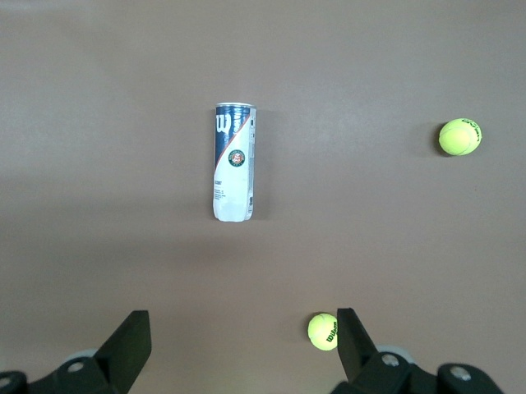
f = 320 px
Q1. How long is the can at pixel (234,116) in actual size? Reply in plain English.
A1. 0.206 m end to end.

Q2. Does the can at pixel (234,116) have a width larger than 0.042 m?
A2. Yes.

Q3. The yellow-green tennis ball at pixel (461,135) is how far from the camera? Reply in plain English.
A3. Its depth is about 0.551 m.

